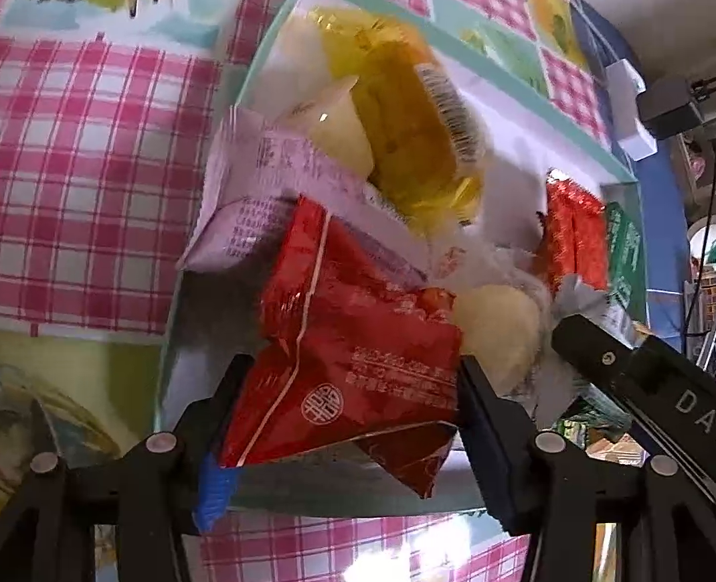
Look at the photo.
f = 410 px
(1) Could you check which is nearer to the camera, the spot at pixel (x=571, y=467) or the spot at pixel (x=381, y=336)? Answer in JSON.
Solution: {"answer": "spot at pixel (x=571, y=467)"}
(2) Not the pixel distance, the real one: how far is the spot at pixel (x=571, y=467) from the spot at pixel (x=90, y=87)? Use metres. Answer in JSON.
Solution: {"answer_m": 0.196}
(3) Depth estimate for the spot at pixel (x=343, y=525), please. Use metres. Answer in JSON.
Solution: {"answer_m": 0.154}
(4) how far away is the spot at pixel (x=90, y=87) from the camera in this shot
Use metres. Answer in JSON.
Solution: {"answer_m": 0.124}
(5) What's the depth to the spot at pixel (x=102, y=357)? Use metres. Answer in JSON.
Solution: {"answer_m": 0.121}
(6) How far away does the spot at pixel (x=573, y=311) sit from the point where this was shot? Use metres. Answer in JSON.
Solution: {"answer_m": 0.161}
